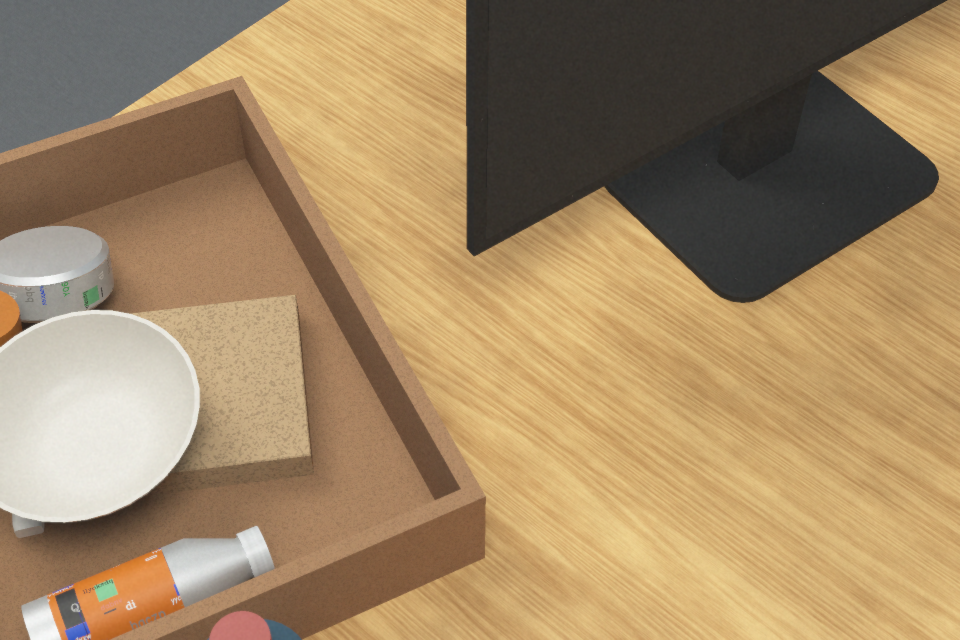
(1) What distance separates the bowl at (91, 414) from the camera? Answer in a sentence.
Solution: Looking through the camera, the bowl at (91, 414) is about 893 millimeters away.
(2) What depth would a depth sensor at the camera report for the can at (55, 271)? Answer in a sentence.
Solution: The can at (55, 271) has a depth from the camera of 933 millimeters.
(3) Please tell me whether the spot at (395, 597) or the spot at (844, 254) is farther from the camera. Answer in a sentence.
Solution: When the spot at (395, 597) and the spot at (844, 254) are compared by camera distance, the farther is the spot at (844, 254).
